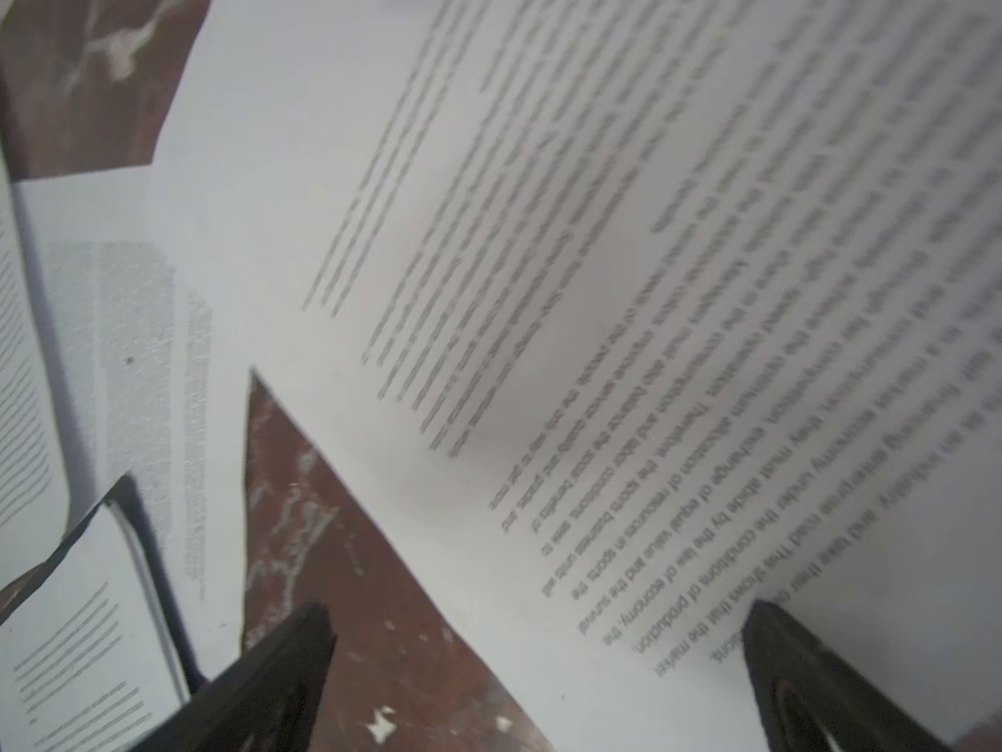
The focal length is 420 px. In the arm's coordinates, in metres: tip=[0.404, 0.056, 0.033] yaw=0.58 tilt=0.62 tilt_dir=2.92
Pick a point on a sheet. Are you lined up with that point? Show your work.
Sheet: at (689, 288)
Where the gripper would land if lowered vertically: (569, 571)
Gap right in the picture ≈ 0.030 m
Gap up in the picture ≈ 0.070 m
Picture right, in the arm's axes = (cos(yaw), sin(yaw)) = (cos(0.58), sin(0.58)) = (0.836, 0.548)
Picture up, in the arm's axes = (-sin(yaw), cos(yaw)) = (-0.548, 0.836)
Move = gap right * picture right + gap up * picture up = 0.030 * (0.836, 0.548) + 0.070 * (-0.548, 0.836) = (-0.013, 0.075) m
New position = tip + move = (0.404, 0.056) + (-0.013, 0.075) = (0.391, 0.131) m
Distance to move = sqrt((-0.013)^2 + 0.075^2) = 0.076 m
Lined up (within 0.02 m)? 0.076 >= 0.02, so no
